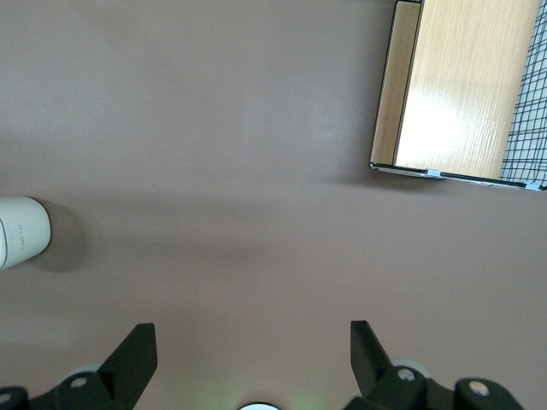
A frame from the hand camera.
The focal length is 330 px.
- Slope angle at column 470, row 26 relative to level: 2 degrees
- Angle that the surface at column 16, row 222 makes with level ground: 85 degrees
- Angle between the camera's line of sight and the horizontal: 81 degrees
